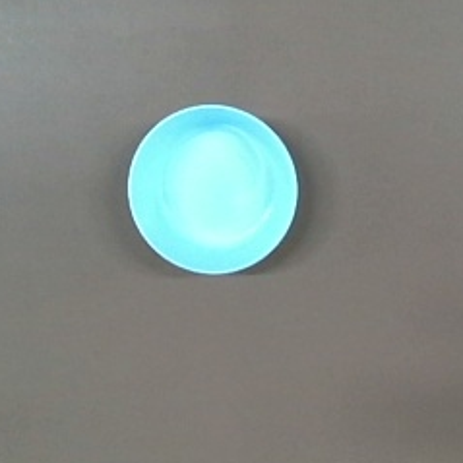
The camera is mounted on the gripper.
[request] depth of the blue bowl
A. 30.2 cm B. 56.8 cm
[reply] B. 56.8 cm
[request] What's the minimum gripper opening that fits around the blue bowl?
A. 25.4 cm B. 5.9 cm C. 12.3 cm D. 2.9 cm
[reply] C. 12.3 cm
